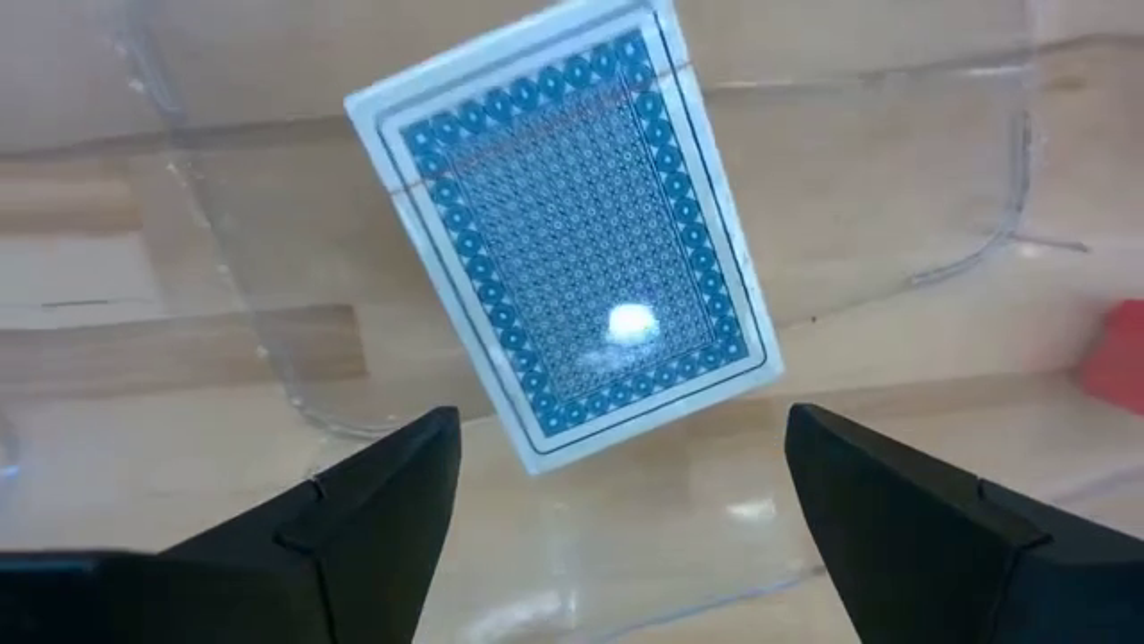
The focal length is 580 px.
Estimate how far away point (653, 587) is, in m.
0.202
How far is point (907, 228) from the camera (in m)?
0.172
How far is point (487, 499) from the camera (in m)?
0.186
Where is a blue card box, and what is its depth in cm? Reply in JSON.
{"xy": [567, 235], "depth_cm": 12.0}
